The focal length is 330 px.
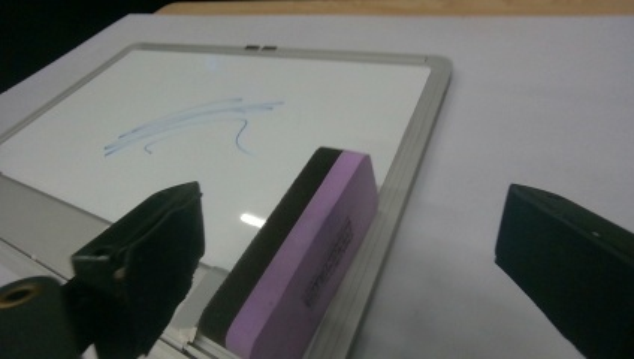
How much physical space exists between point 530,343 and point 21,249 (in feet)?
1.090

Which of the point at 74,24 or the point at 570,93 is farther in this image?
the point at 74,24

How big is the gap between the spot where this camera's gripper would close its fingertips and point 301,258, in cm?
4.0

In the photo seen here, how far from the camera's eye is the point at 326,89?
0.988ft

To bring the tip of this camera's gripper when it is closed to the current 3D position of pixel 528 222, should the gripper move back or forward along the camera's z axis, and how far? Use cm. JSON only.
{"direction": "back", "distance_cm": 3.5}

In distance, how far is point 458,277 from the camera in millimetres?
175

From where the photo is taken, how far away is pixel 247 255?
0.144 metres

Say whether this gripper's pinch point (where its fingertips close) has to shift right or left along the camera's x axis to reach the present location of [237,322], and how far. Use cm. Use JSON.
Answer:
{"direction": "left", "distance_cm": 3.9}

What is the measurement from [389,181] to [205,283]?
0.131 metres

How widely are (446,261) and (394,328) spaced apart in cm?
4.8

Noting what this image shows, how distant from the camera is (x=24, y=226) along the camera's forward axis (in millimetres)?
255

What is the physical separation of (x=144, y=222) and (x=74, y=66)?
577 millimetres

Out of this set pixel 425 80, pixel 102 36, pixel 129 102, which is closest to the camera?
pixel 425 80

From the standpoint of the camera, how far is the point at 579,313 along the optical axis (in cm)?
6.8

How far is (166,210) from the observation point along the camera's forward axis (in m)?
0.071

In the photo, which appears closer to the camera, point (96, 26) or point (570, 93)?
point (570, 93)

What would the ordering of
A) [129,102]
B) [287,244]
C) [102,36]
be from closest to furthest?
1. [287,244]
2. [129,102]
3. [102,36]

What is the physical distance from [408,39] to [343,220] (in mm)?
263

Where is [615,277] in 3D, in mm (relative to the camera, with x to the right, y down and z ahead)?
(56, 18, 60)

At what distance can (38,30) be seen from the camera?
58.9 cm

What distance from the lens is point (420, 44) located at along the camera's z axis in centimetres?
33.4

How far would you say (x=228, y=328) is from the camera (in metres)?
0.122

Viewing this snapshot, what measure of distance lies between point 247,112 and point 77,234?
16.5 cm

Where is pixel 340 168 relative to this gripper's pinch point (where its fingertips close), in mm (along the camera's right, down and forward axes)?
(3, -12, 54)

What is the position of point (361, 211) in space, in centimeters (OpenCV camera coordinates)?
(2.5, 1.8, 18.0)

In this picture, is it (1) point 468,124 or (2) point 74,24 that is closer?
(1) point 468,124

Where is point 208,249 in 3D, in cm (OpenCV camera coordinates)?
(-7.0, 4.6, 21.2)
